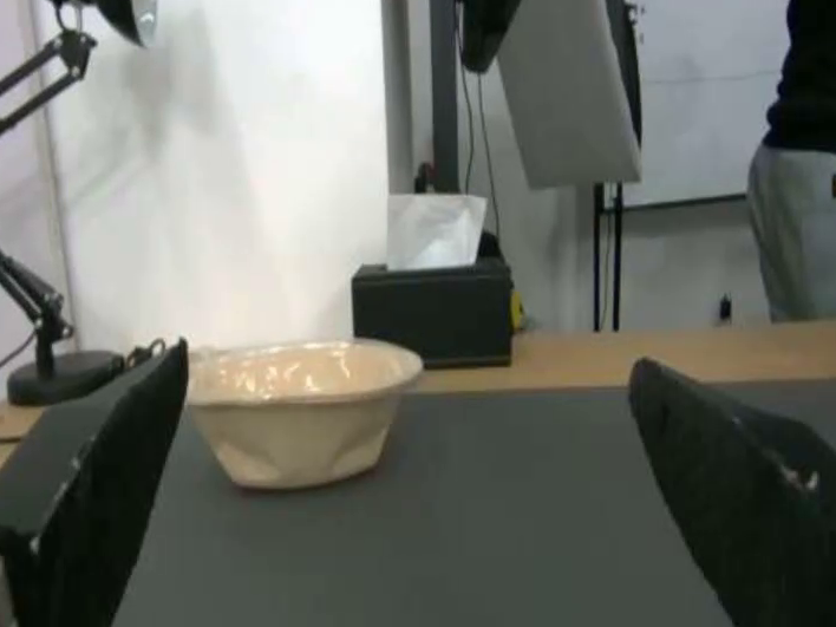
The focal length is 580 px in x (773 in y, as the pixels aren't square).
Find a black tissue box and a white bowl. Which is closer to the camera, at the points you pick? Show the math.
Black tissue box: at (448, 313), depth ≈ 71.5 cm
White bowl: at (291, 416), depth ≈ 42.6 cm
Comparison: 42.6 < 71.5
Answer: white bowl
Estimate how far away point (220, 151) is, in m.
0.875
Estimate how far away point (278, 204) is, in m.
0.876
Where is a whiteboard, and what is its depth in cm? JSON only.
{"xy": [707, 8], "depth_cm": 244.2}
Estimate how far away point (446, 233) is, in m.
0.753
